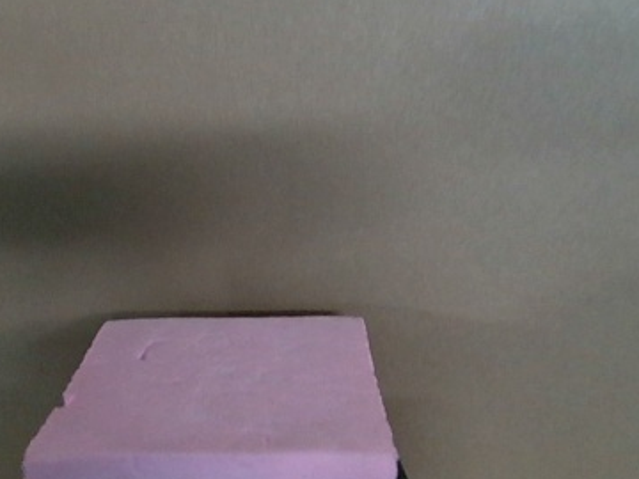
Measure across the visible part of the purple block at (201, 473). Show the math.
True span: about 6.1 cm
Endpoints: (25, 473), (394, 473)
Apparent span = 394 - 25 = 369 px
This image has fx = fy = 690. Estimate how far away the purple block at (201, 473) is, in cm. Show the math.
Distance = focal length * true span / apparent span = 690 * 6.1 / 369 = 11.4 cm
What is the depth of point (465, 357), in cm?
18.0
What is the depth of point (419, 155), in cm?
17.0
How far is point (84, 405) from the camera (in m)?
0.13
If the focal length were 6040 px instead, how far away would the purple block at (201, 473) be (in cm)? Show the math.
Distance = focal length * true span / apparent span = 6040 * 6.1 / 369 = 99.8 cm
